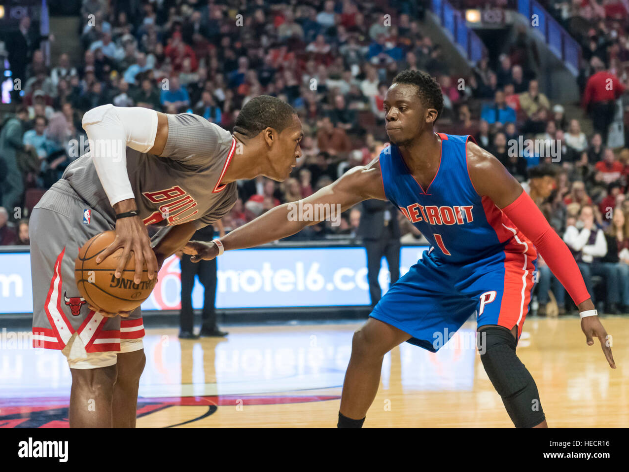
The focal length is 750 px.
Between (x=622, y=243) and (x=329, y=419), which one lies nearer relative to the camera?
(x=329, y=419)

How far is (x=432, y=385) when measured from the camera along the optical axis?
5.68 meters

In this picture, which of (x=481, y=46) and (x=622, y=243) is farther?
(x=481, y=46)

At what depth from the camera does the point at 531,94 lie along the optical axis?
13378 millimetres

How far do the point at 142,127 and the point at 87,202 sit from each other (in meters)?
0.43

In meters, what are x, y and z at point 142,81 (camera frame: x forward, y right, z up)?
(11.83, -2.73, 2.45)

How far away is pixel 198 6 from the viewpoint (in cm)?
1419

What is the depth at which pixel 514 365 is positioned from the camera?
2.94m

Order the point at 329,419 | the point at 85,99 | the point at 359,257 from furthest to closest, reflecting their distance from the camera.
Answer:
the point at 85,99, the point at 359,257, the point at 329,419

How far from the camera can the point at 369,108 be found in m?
13.0

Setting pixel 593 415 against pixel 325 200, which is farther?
pixel 593 415

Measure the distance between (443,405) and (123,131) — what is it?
312 cm

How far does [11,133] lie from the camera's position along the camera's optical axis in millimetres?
10099

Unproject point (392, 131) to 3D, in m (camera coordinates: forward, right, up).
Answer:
(3.20, 0.33, 0.45)

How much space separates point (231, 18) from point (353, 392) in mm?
11892

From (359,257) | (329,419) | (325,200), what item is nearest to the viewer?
(325,200)

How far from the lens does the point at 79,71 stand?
12802 mm

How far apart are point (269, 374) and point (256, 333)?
97.6 inches

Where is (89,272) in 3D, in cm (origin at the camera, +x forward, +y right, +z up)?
(274, -83, -13)

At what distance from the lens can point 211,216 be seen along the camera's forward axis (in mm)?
3582

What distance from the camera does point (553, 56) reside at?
15.7 meters

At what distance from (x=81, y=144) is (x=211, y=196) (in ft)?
20.9

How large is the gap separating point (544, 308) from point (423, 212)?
7197mm
